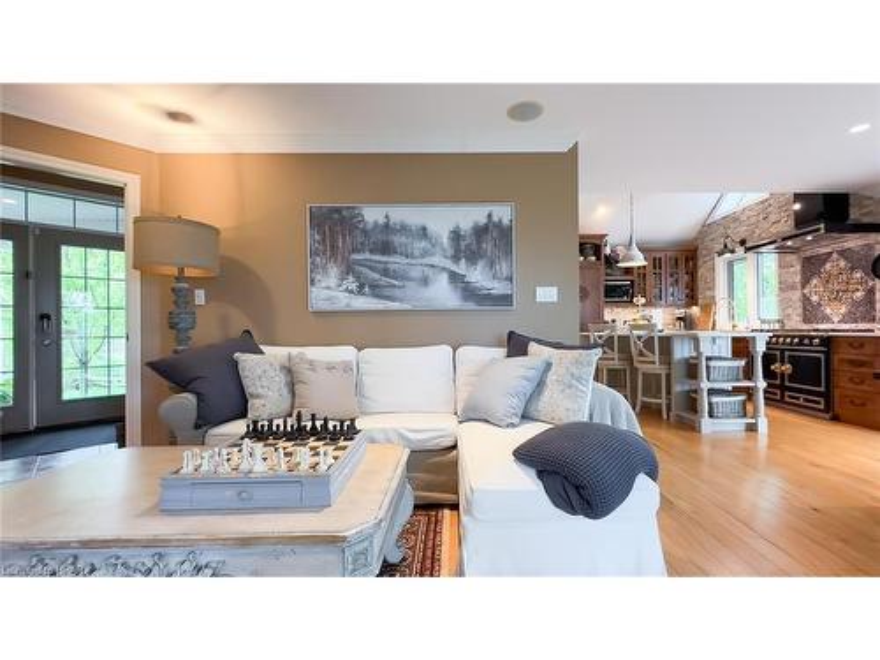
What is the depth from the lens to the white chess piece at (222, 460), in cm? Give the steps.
Opposite edges: (224, 447), (224, 474)
Actual size across the line of sight ≈ 7.7 cm
Size in the image = 474 − 447 = 27 px
Focal length ≈ 420 px
Distance = focal length × actual size / size in the image = 420 × 7.7 / 27 = 119.8 cm
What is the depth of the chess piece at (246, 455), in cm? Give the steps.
Opposite edges: (248, 439), (244, 472)
Actual size across the line of sight ≈ 9.8 cm
Size in the image = √((248 − 244)² + (472 − 439)²) = 33 px
Distance = focal length × actual size / size in the image = 420 × 9.8 / 33 = 124.7 cm
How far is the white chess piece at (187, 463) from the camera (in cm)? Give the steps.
Opposite edges: (190, 449), (187, 474)
Actual size across the line of sight ≈ 7.3 cm
Size in the image = √((190 − 187)² + (474 − 449)²) = 25 px
Distance = focal length × actual size / size in the image = 420 × 7.3 / 25 = 122.6 cm
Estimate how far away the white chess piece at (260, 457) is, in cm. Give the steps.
Opposite edges: (259, 442), (259, 473)
Actual size across the line of sight ≈ 8.8 cm
Size in the image = 473 − 442 = 31 px
Distance = focal length × actual size / size in the image = 420 × 8.8 / 31 = 119.2 cm
